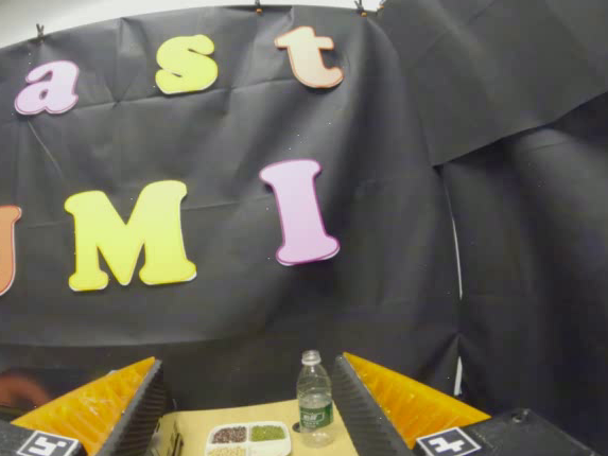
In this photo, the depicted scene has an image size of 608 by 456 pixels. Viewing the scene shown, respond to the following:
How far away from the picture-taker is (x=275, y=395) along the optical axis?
799 millimetres

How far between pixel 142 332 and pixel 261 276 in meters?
0.35

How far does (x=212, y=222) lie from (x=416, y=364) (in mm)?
736

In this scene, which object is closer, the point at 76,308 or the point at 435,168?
the point at 76,308

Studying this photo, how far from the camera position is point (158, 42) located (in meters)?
0.88

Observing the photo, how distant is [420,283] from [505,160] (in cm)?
43.8

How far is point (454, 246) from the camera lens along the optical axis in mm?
941

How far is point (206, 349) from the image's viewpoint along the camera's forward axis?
2.568 ft

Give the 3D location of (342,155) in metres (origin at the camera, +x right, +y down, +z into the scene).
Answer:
(0.110, -0.224, 0.917)

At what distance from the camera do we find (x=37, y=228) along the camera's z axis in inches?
28.51

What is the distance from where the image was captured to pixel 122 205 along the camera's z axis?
2.644ft

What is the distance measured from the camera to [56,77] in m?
0.78

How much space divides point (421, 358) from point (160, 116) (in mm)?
1088

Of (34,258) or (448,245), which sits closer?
(34,258)

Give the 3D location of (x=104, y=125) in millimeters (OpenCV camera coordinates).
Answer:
(-558, -341, 814)

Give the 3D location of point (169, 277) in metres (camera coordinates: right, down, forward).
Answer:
(-0.335, 0.143, 0.801)

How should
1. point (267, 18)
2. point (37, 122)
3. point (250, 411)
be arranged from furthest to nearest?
1. point (267, 18)
2. point (37, 122)
3. point (250, 411)

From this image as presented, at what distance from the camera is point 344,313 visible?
87.9 cm

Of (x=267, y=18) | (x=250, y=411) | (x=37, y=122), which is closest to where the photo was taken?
(x=250, y=411)

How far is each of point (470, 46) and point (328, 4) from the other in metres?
0.65

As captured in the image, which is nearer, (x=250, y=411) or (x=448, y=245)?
(x=250, y=411)

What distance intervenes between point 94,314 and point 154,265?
8.82 inches

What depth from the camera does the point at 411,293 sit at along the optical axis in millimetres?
906
